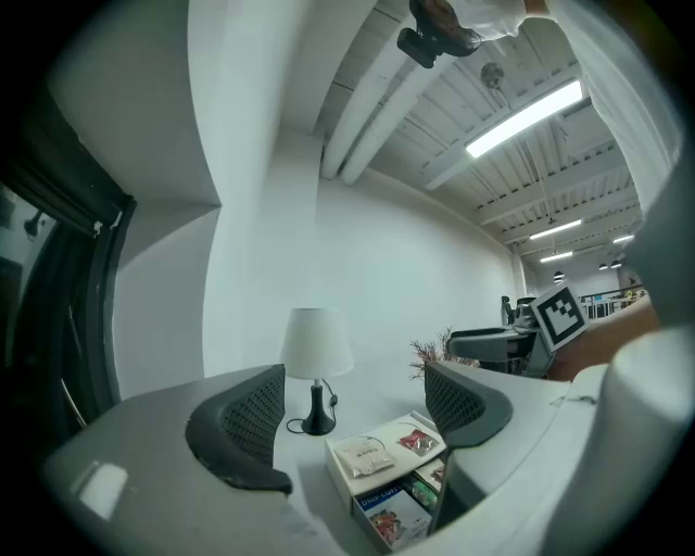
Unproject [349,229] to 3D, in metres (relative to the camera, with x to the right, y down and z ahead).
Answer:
(0.000, -0.416, 1.344)

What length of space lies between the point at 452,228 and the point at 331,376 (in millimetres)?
2350

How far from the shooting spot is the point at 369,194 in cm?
150.4

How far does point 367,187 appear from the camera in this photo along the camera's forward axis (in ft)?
4.97

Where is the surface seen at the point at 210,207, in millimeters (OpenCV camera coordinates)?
(-344, -176, 315)

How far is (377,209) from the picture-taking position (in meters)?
1.50

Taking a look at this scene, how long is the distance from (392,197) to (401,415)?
1805 mm

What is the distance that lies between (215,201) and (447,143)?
7.031 ft

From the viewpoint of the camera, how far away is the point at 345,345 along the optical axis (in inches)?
16.34

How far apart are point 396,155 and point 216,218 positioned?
1.98 m

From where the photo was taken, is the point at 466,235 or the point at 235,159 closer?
the point at 235,159

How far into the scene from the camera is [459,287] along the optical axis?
5.933ft

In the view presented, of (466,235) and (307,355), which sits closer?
(307,355)

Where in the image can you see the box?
(375, 478)

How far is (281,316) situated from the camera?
888 mm

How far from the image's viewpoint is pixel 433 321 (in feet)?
5.05

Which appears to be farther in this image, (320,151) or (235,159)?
(320,151)

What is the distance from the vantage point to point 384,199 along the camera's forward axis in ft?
5.15
